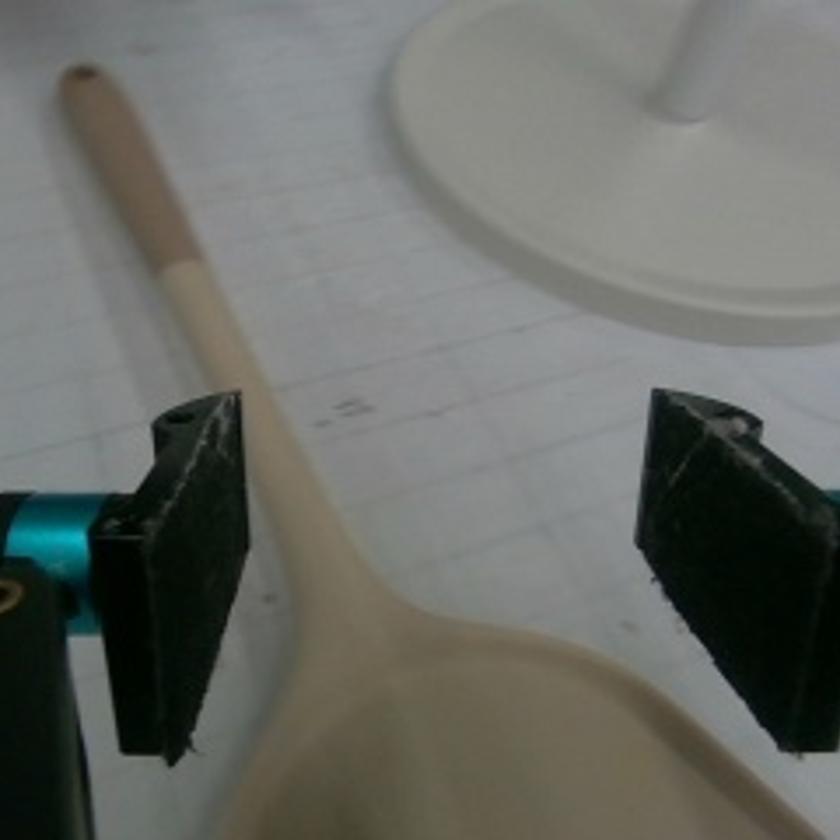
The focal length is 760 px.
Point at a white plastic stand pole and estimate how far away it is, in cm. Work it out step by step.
Location: (708, 43)
Edges: (676, 43), (734, 69)
Size in pixels = √((734 − 676)² + (69 − 43)²) = 64 px
Real size ≈ 2.1 cm
Depth = focal length × real size ÷ size in pixels = 760 × 2.1 ÷ 64 = 24.9 cm
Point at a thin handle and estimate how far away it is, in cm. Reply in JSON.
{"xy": [334, 582], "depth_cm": 16.8}
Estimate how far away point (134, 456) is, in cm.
18.4
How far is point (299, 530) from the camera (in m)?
0.17
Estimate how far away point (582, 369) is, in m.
0.21
